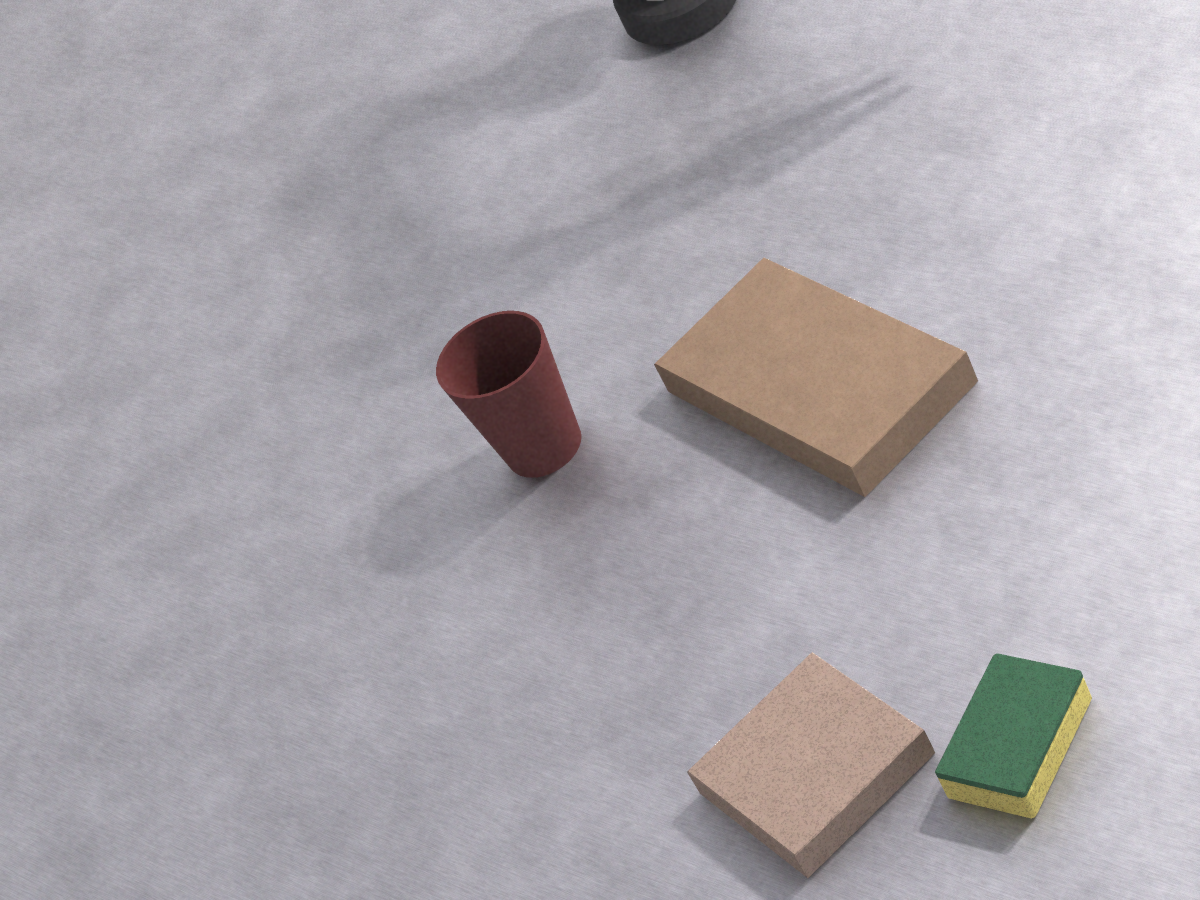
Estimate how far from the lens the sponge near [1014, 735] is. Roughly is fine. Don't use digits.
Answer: Six feet
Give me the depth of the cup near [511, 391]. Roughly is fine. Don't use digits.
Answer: Seven feet
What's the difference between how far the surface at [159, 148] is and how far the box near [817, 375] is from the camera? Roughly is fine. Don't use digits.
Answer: Two feet
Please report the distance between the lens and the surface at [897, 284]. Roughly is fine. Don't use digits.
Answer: Seven feet
